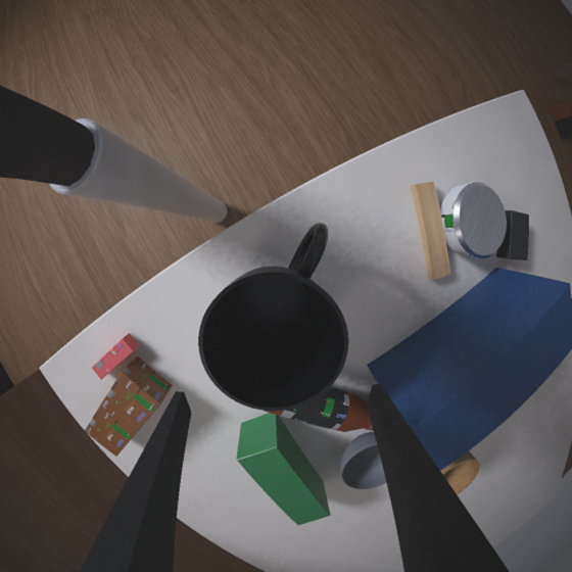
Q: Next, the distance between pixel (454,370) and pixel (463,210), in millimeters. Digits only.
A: 159
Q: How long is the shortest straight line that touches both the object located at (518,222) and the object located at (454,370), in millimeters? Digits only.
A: 13
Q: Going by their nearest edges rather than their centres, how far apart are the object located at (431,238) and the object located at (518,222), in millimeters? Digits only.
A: 89
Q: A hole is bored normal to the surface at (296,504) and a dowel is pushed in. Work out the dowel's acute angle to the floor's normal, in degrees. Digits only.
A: 0
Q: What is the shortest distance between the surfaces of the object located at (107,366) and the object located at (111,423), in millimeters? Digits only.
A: 7
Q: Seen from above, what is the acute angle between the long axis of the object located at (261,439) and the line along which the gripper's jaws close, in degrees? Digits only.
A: 66
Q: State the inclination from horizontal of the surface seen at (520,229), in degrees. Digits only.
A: 0
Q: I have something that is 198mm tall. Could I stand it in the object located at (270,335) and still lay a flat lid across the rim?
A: No.
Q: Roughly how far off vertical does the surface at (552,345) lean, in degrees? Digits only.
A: 90
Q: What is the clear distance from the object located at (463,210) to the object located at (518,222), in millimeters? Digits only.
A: 16
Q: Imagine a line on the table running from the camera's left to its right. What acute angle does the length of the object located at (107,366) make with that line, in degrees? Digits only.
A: 37
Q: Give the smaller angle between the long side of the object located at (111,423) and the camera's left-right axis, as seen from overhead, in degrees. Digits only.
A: 48
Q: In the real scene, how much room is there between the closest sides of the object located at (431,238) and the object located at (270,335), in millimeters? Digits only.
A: 123
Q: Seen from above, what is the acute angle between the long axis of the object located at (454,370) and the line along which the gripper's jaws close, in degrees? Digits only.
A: 31
